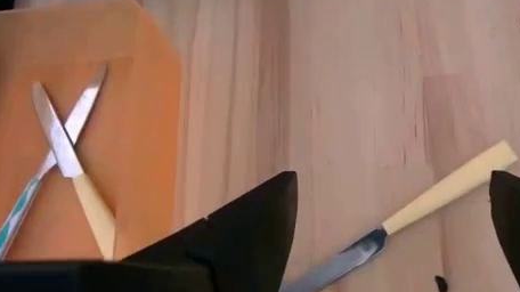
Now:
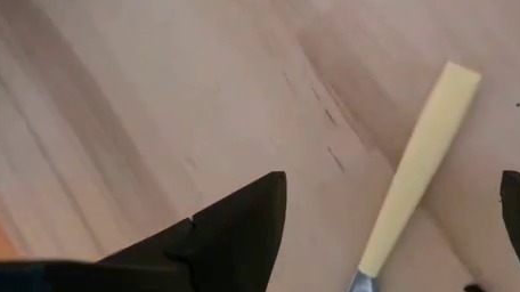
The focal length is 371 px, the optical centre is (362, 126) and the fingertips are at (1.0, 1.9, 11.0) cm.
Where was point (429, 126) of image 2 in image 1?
[470, 170]
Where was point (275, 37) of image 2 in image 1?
[410, 70]
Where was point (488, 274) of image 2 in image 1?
[454, 276]
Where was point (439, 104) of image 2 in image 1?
[484, 160]
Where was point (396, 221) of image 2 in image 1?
[420, 210]
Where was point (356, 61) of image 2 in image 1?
[449, 110]
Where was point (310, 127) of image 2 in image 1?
[400, 130]
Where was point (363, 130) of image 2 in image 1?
[429, 150]
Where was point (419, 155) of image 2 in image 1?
[454, 183]
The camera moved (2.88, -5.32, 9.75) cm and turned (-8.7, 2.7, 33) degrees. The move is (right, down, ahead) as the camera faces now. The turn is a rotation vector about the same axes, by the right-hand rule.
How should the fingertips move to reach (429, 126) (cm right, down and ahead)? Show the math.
In image 1: (470, 170)
Lens distortion: small
Without the rotation = (470, 170) rotated by (8.7, -2.7, -33) degrees = (443, 56)
Shift in y = 56 − 126 = -70 px
Pixels from centre = 56 − 126 = -70 px
Depth = (focal length × move down − pixels from centre × move ahead) / shift = (371 × (-5.32) − (-70) × 9.75) / (-70) = (-1973.72 − (-682.5)) / (-70) = -1291.22 / (-70) = 18.4 cm
Right of the camera = (x − centre x) × depth / focal length = (429 − 362) × 18.4 / 371 = 3.3 cm
Down from the camera = (y − centre y) × depth / focal length = (126 − 126) × 18.4 / 371 = 0.0 cm
Offset = (right, down, depth) − fingertips = (3.3, 0.0, 18.4) − (1.0, 1.9, 11.0) = (2.3, -1.9, 7.4) cm
Would closing now pinch that exact spot? no
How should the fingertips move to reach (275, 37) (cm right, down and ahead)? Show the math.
In image 1: (410, 70)
Lens distortion: small
Without the rotation = (410, 70) rotated by (8.7, -2.7, -33) degrees = (339, 1)
Shift in x = 339 − 275 = 64 px
Pixels from centre = 339 − 362 = -23 px
Depth = (focal length × move right − pixels from centre × move ahead) / shift = (371 × 2.88 − (-23) × 9.75) / 64 = (1068.48 − (-224.25)) / 64 = 1292.73 / 64 = 20.2 cm
Right of the camera = (x − centre x) × depth / focal length = (275 − 362) × 20.2 / 371 = -4.7 cm
Down from the camera = (y − centre y) × depth / focal length = (37 − 126) × 20.2 / 371 = -4.8 cm
Offset = (right, down, depth) − fingertips = (-4.7, -4.8, 20.2) − (1.0, 1.9, 11.0) = (-5.7, -6.7, 9.2) cm
Would closing now pinch that exact spot? no
